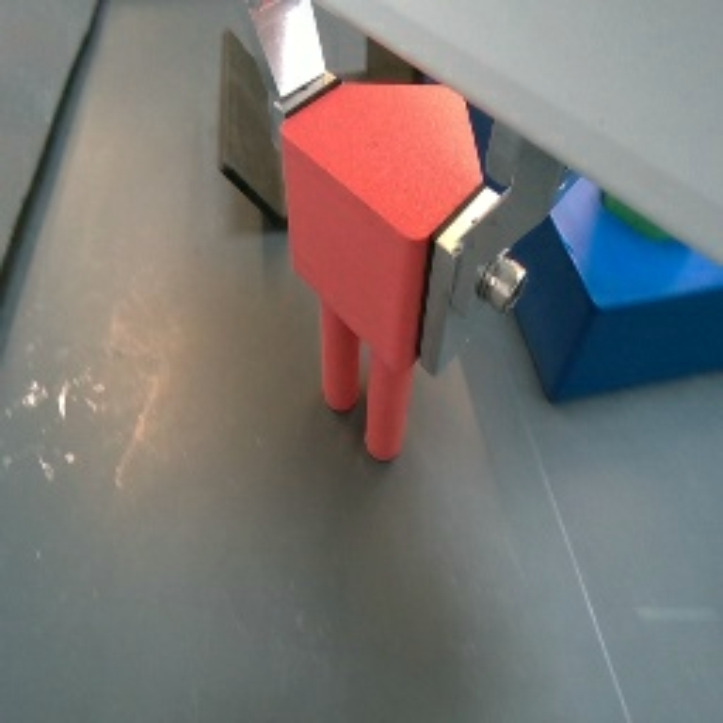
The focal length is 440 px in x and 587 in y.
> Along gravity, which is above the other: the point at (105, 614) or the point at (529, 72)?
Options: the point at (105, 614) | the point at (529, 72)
the point at (529, 72)
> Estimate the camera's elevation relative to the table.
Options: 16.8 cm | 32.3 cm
16.8 cm
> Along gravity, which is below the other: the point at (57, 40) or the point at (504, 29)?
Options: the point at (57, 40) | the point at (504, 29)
the point at (57, 40)
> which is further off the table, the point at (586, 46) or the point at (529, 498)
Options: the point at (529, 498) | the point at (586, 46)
the point at (586, 46)
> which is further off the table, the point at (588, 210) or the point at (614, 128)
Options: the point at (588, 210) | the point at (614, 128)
the point at (614, 128)
